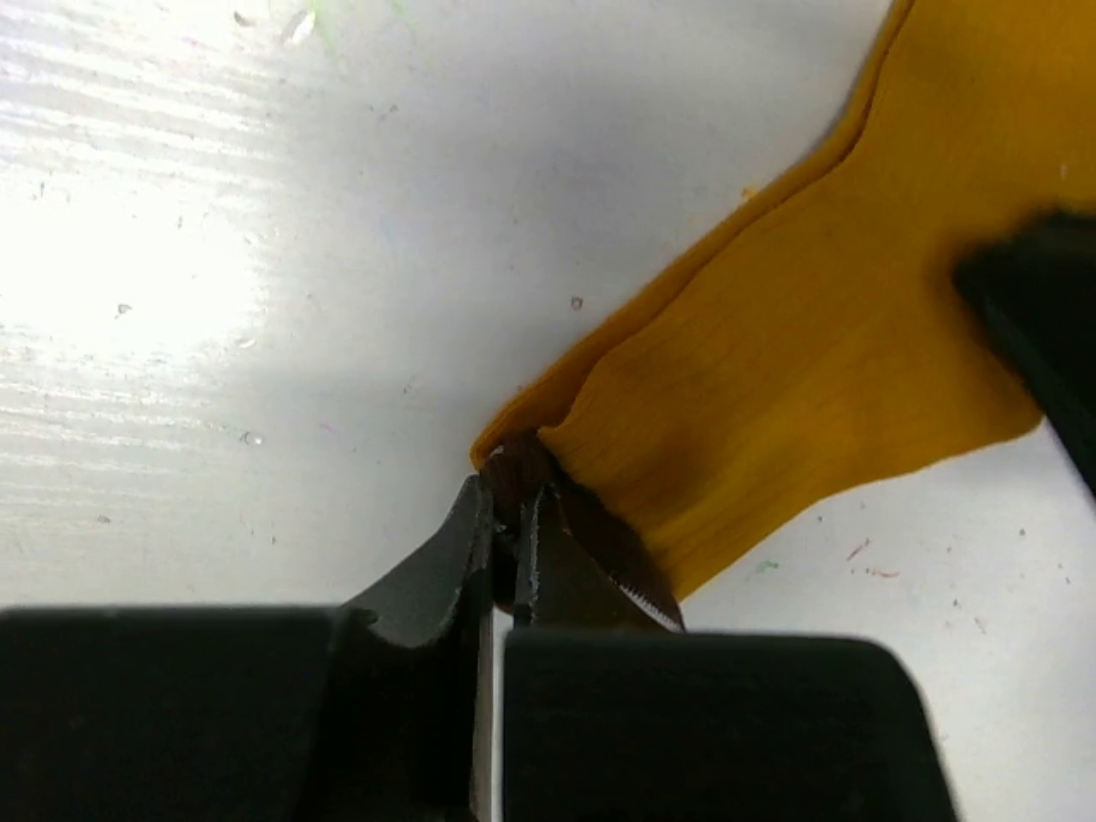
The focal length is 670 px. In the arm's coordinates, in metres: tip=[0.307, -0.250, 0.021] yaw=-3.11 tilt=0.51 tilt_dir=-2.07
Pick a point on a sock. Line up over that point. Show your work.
Sock: pixel (805, 360)
Where the gripper would land: (507, 469)
Gap right in the picture ≈ 0.067 m
Gap up in the picture ≈ 0.026 m
Picture right, in the arm's axes = (cos(yaw), sin(yaw)) = (cos(-3.11), sin(-3.11)) = (-1.000, -0.032)
Picture up, in the arm's axes = (-sin(yaw), cos(yaw)) = (0.032, -1.000)
Move = gap right · picture right + gap up · picture up = 0.067 · (-1.000, -0.032) + 0.026 · (0.032, -1.000) = (-0.066, -0.028) m
New position = tip + move = (0.307, -0.250) + (-0.066, -0.028) = (0.241, -0.278) m
Length of the move = √((-0.066)² + (-0.028)²) = 0.072 m
Lined up already (within 0.02 m)? 0.072 ≥ 0.02, so no
